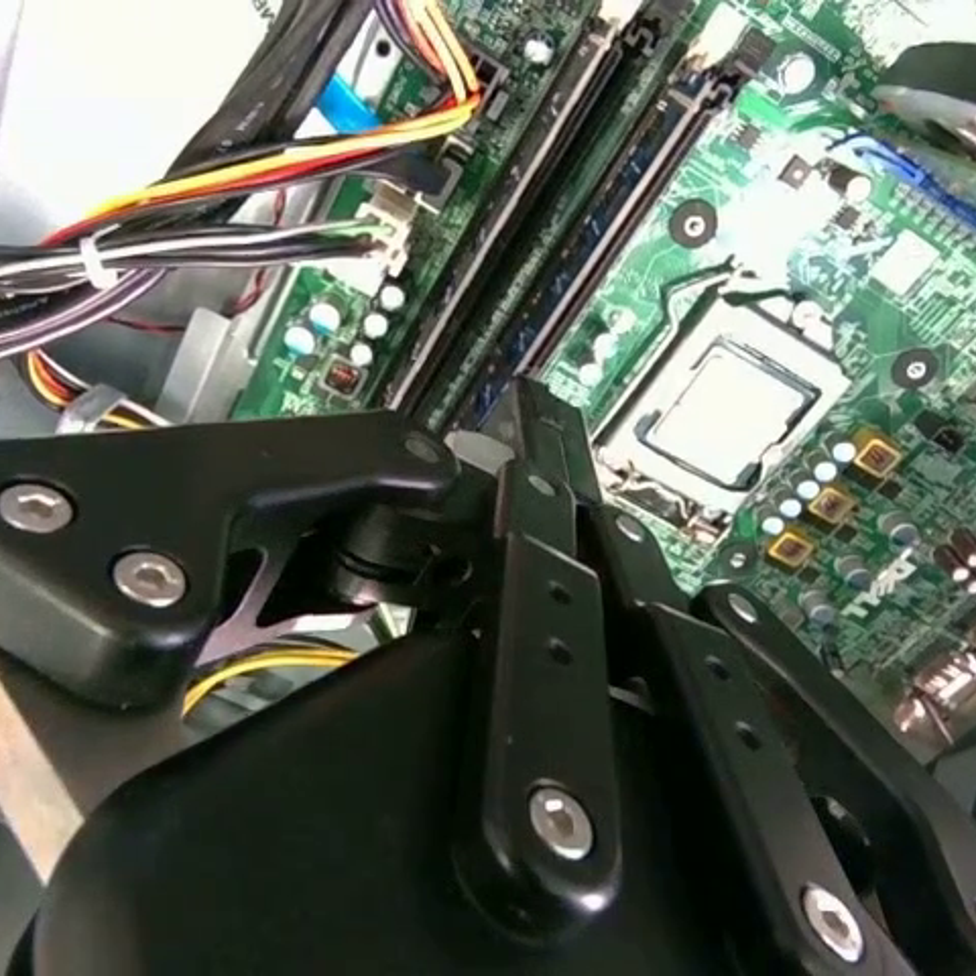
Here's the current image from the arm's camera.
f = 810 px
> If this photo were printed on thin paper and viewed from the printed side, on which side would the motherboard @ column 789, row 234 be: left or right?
Right
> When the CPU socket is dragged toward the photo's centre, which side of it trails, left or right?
Right
